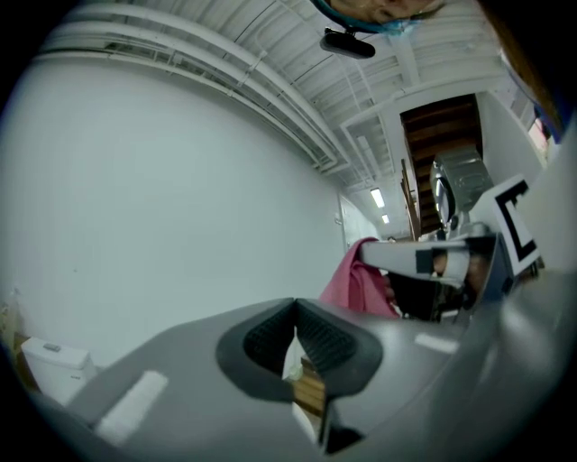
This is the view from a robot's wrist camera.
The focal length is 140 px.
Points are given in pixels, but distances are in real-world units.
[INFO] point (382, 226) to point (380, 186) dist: 193.8 cm
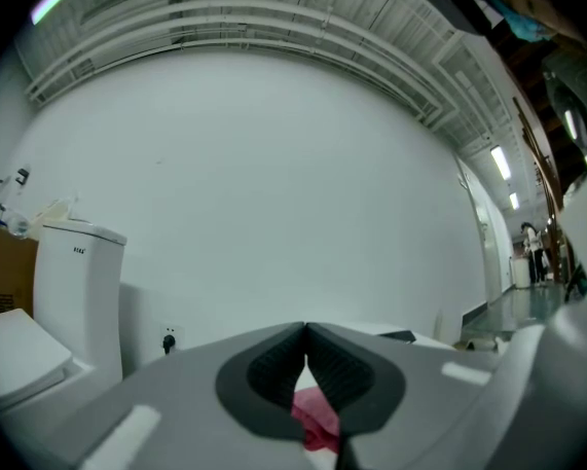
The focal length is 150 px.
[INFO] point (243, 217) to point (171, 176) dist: 33.8 cm
